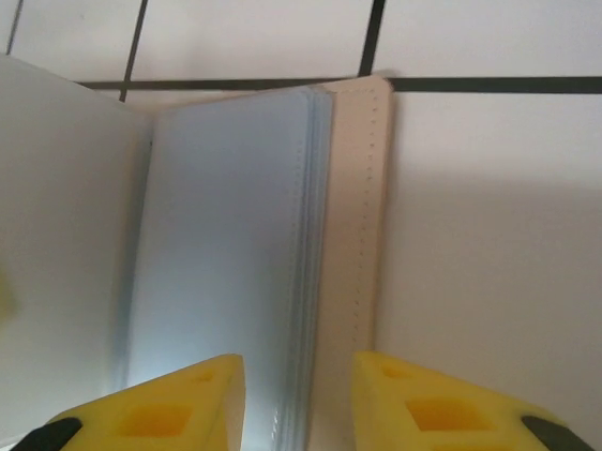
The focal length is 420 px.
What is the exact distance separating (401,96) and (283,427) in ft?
0.293

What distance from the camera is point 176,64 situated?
0.150 meters

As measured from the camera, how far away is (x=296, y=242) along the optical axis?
112 mm

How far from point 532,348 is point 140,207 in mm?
119

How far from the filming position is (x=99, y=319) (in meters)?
0.134

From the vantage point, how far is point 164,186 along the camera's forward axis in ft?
0.444

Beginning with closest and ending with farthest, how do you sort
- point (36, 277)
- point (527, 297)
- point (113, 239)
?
point (527, 297)
point (36, 277)
point (113, 239)

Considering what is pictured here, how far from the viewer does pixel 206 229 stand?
0.125 meters

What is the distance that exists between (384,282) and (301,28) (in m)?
0.079

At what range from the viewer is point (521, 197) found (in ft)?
0.306

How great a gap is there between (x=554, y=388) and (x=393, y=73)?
3.19 inches

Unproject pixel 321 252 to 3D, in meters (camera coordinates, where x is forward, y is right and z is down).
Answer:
(0.108, 0.005, 0.007)

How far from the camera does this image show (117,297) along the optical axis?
0.138 meters

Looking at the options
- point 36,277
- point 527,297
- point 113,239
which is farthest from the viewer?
point 113,239

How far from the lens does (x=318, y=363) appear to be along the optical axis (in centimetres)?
10.5

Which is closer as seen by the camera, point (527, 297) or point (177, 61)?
point (527, 297)

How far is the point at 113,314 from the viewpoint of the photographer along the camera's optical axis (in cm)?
13.8

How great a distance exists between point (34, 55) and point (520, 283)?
0.741ft

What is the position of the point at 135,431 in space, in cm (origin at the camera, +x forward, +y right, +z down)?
(6.9, -2.7, 3.4)

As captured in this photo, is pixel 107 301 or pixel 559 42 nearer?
pixel 559 42

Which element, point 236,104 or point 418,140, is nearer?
point 418,140

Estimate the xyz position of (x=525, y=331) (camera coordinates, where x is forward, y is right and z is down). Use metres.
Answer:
(0.090, 0.047, 0.022)

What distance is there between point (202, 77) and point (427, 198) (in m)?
0.088
